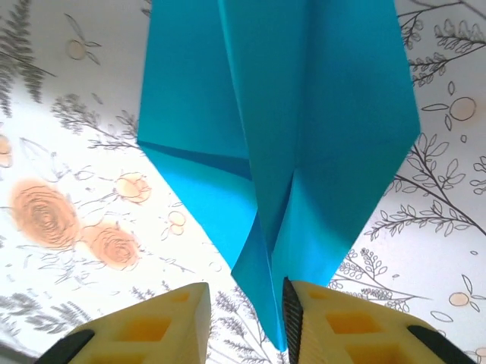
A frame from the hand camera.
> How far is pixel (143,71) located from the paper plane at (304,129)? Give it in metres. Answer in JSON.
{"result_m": 0.073}
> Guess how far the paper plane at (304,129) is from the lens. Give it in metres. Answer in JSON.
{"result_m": 0.107}
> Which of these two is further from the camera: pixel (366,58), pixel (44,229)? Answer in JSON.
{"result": "pixel (44,229)"}
